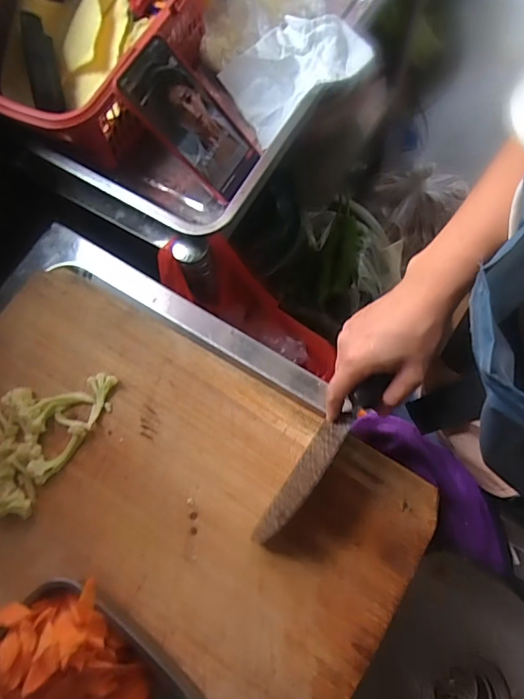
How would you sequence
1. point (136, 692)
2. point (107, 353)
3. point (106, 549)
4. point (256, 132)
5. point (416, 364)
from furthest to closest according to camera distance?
1. point (256, 132)
2. point (107, 353)
3. point (106, 549)
4. point (136, 692)
5. point (416, 364)

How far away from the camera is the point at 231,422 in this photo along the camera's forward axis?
0.454 meters

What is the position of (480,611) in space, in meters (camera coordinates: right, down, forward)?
(0.287, 0.345, 0.591)

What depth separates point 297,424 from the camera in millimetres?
448

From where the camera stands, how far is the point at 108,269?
542 mm

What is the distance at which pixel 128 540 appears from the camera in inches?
17.01

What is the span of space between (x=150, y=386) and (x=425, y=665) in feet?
1.636

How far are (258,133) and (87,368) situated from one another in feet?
1.103

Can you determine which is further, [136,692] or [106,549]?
[106,549]

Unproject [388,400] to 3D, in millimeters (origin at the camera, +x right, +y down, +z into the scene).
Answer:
(102, 42, 372)

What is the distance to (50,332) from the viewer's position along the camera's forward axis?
1.622 feet

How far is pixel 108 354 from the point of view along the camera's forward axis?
1.580ft

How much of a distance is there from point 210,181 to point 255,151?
6.4 centimetres

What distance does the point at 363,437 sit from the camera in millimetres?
451

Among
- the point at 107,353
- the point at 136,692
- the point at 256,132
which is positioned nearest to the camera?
the point at 136,692

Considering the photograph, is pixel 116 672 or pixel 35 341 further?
pixel 35 341

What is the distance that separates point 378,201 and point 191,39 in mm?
587

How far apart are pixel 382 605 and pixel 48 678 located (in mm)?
267

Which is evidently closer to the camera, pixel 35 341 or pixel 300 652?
pixel 300 652

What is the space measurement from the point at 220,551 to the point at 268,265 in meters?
0.439

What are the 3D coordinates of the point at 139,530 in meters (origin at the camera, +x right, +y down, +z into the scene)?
(-0.112, 0.167, 0.432)

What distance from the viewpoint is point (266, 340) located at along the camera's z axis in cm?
68.4

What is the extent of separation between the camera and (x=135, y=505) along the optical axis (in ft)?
1.436
